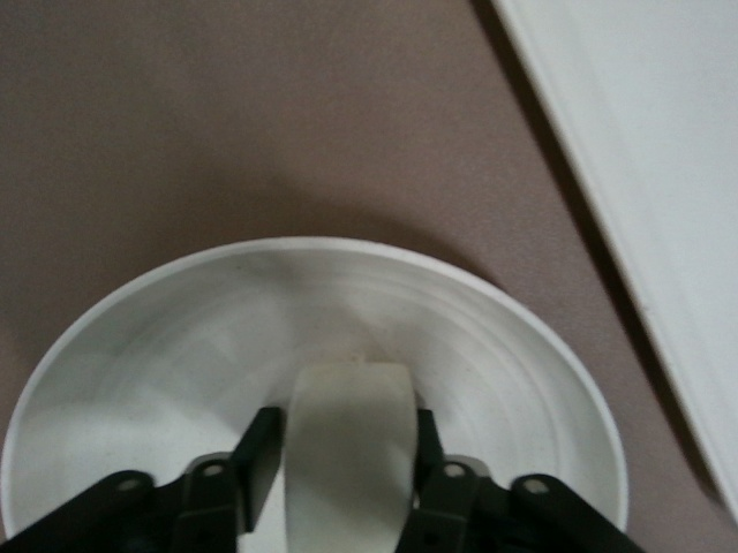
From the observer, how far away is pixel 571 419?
139 millimetres

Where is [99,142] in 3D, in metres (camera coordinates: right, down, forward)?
(-0.081, -0.041, 0.131)

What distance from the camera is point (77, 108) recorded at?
0.13m

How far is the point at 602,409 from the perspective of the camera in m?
0.13

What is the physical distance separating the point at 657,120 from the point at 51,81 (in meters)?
0.17

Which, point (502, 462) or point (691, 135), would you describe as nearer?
point (691, 135)

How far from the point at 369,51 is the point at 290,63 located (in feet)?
0.07

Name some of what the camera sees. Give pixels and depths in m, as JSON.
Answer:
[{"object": "pale bun", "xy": [348, 403], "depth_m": 0.128}, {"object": "plate", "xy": [174, 369], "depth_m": 0.144}]

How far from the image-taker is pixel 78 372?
0.13 meters

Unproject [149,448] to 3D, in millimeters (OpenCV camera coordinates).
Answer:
(-76, 57, 151)

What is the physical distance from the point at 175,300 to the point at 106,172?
0.145 ft

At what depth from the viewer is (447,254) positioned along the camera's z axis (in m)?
0.14

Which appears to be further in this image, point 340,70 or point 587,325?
point 587,325

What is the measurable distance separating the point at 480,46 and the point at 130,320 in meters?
0.13

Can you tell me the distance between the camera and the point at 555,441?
0.480 feet

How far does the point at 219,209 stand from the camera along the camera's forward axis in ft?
0.45

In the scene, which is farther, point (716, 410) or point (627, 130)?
point (716, 410)

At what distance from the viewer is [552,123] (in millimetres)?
128
